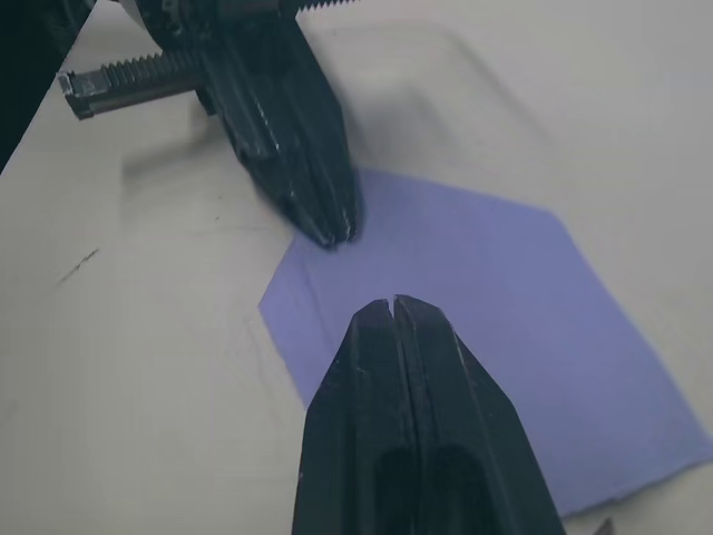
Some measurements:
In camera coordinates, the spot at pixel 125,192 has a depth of 5.9 inches.
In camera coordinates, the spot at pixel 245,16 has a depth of 4.9 inches.
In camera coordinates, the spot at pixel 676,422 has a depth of 3.9 inches.
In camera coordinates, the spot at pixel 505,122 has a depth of 6.7 inches.
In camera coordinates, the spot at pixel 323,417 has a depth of 2.6 inches.
